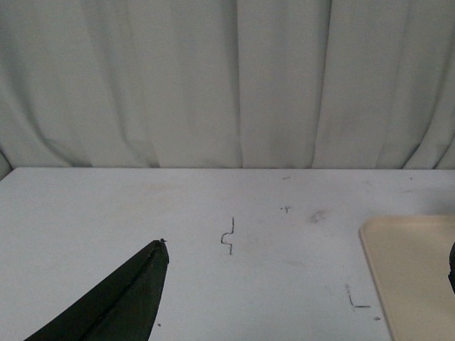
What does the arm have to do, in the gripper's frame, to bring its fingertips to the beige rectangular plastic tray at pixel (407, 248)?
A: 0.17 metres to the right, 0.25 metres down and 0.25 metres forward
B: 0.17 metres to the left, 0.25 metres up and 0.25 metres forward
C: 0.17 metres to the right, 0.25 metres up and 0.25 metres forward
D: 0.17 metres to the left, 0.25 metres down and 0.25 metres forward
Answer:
A
